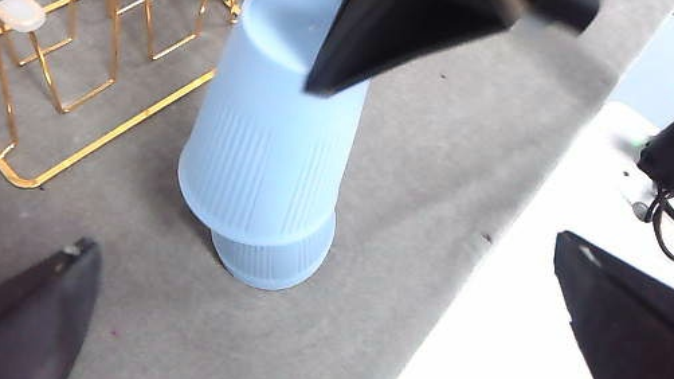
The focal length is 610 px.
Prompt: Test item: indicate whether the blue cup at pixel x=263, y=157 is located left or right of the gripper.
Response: left

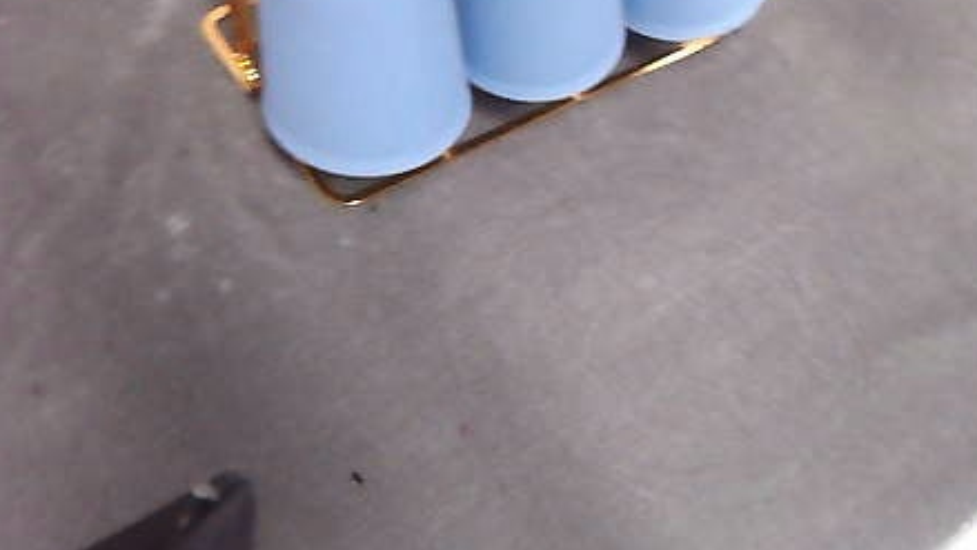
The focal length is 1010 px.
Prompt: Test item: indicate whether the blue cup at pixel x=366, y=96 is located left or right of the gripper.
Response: left

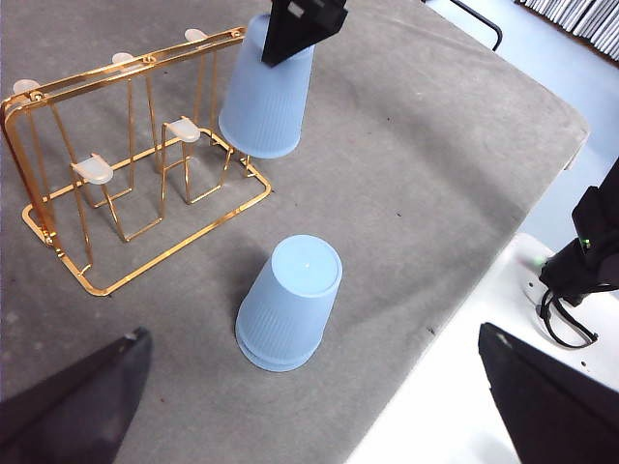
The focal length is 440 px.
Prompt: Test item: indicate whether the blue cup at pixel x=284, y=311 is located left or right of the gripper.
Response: left

